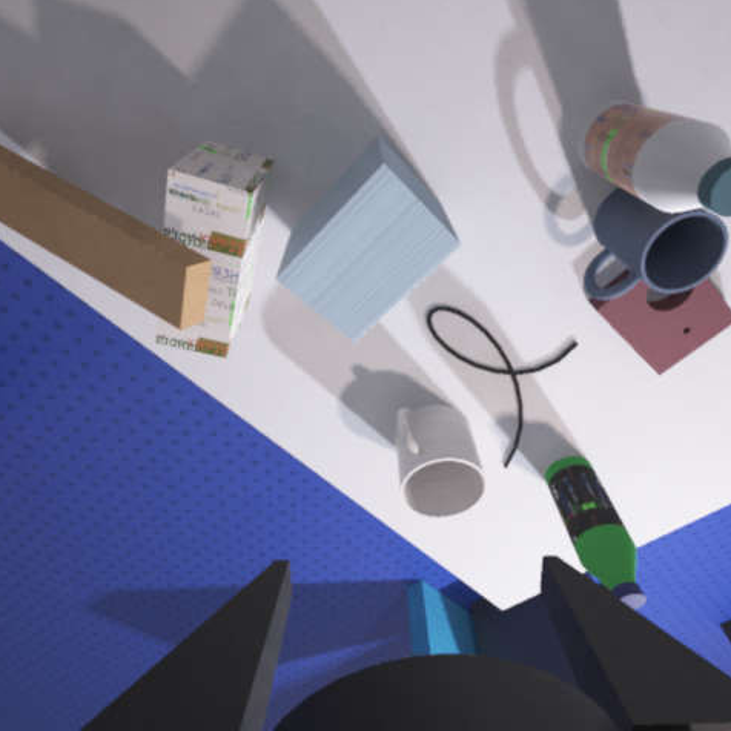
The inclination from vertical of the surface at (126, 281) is 60°.
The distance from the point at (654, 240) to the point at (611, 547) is 31.2 centimetres.
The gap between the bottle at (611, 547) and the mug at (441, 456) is 11.8 centimetres.
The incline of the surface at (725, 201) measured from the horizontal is 0°.
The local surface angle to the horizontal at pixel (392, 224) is 0°.
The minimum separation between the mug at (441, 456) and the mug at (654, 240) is 19.3 centimetres.
